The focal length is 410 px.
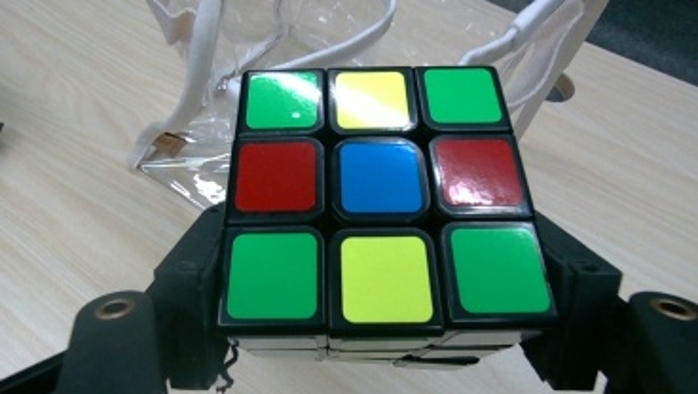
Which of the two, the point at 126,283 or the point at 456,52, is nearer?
the point at 126,283

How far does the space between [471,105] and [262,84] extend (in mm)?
38

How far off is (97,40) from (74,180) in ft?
0.521

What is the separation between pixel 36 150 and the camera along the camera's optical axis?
309 mm

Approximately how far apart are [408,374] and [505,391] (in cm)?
5.9

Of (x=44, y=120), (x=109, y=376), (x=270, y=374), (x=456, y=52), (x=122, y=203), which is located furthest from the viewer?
(x=456, y=52)

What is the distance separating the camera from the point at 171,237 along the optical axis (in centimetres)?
28.2

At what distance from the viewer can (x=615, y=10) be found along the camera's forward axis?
152.4 centimetres

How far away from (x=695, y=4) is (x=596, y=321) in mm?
2094

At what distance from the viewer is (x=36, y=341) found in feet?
0.787

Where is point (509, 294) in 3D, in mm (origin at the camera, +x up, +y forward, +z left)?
(-14, 60, -23)

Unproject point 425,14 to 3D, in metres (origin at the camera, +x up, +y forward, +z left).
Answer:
(0.194, 0.439, -0.081)

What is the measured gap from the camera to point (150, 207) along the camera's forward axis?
292 mm

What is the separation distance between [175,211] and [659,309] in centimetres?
28.7

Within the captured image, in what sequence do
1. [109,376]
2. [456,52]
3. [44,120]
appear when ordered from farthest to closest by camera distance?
[456,52] → [44,120] → [109,376]

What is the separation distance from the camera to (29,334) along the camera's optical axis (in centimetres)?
24.2

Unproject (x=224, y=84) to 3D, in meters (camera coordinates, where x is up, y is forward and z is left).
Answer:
(0.099, 0.357, 0.109)

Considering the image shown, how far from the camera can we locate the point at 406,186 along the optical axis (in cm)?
6.6

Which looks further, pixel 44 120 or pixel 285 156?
pixel 44 120

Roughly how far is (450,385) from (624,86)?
0.337m

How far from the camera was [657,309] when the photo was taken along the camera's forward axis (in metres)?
0.063

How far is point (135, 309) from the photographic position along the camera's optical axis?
0.060 metres

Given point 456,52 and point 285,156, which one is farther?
point 456,52
